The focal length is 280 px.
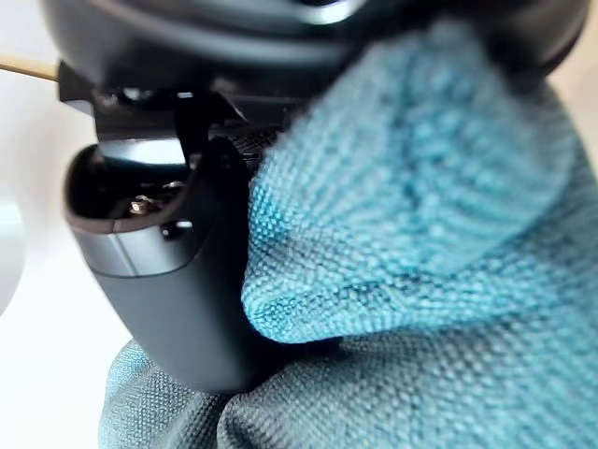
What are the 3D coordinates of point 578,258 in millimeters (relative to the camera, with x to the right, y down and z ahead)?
(43, 5, 44)

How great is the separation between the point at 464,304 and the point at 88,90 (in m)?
0.083

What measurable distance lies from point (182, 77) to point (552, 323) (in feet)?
0.241

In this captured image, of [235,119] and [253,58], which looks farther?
[235,119]

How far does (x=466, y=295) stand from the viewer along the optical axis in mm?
48

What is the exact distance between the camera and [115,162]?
0.204 ft

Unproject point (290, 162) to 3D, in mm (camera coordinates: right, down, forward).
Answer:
(-3, -13, 54)

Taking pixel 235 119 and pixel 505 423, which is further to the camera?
pixel 235 119

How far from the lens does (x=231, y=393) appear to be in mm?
66

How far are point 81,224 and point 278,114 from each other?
44 millimetres

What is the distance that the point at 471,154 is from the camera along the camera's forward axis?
4.4cm

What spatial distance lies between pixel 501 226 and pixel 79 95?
0.084m

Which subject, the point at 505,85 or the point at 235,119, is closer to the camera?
the point at 505,85

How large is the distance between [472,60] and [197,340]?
0.236 ft

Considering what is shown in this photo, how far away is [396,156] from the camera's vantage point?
0.148 ft

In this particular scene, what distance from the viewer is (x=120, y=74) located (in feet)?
0.171

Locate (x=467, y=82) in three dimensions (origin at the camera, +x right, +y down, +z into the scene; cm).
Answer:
(2.4, -2.2, 4.2)

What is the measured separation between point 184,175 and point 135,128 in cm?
1.3

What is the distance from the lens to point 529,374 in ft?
0.142

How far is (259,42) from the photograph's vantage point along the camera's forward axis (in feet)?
0.137

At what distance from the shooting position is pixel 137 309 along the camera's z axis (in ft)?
0.198
